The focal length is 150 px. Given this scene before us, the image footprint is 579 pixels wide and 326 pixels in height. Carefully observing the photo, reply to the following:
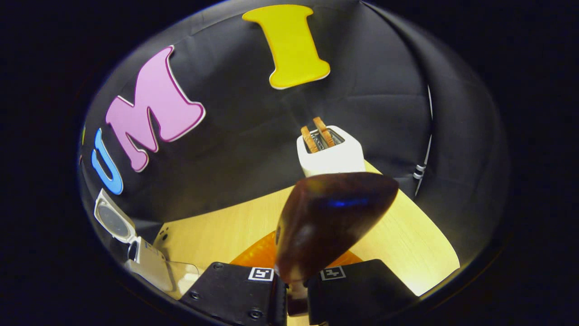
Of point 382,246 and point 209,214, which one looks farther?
point 209,214

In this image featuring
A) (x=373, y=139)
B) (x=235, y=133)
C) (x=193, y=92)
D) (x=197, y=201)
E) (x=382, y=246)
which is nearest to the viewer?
(x=382, y=246)

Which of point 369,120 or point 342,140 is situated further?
point 369,120

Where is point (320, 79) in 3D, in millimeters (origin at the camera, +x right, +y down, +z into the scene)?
(75, -255, 306)

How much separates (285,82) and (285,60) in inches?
2.56

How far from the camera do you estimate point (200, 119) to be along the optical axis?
276mm

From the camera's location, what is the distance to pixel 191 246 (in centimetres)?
37.3

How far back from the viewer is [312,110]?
0.363 metres

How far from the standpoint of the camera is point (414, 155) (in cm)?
37.8

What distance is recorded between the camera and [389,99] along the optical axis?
0.306 m

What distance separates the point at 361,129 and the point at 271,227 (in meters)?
0.418

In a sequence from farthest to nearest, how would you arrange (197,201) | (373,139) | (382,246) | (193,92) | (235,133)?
1. (197,201)
2. (373,139)
3. (235,133)
4. (193,92)
5. (382,246)

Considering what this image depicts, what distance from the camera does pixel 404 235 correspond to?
18.7 centimetres

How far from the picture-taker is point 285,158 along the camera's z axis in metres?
0.437

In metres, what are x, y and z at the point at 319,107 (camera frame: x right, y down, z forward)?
(0.077, -0.184, 0.360)

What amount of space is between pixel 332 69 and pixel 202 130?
1.231 feet

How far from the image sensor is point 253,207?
0.473m

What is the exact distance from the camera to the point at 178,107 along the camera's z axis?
235 mm

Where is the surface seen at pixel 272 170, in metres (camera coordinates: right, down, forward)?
(-0.055, 0.011, 0.451)

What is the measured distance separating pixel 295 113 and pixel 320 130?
0.094 meters

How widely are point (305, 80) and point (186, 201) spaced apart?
61.8 cm

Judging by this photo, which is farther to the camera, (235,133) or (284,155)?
(284,155)

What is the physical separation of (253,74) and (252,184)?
368 mm
